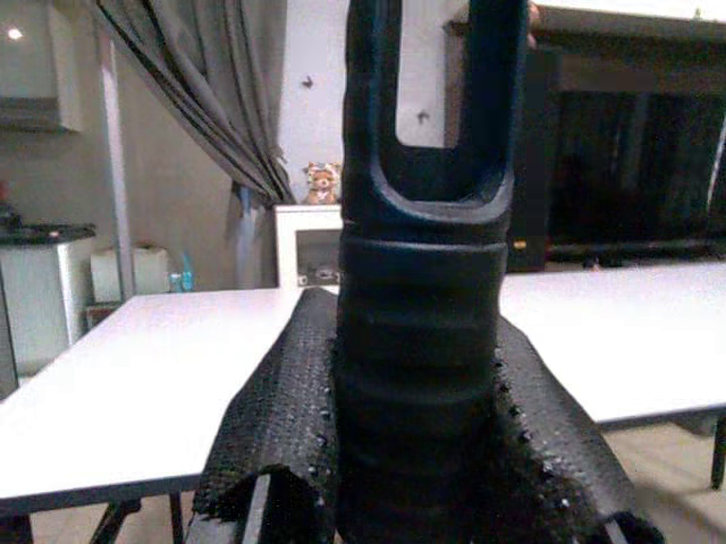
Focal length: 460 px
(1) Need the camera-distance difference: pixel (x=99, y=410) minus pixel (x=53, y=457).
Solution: ~7.7 centimeters
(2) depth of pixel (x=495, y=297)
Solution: ~6.3 centimeters
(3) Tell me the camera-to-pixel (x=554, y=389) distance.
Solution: ~6.5 centimeters
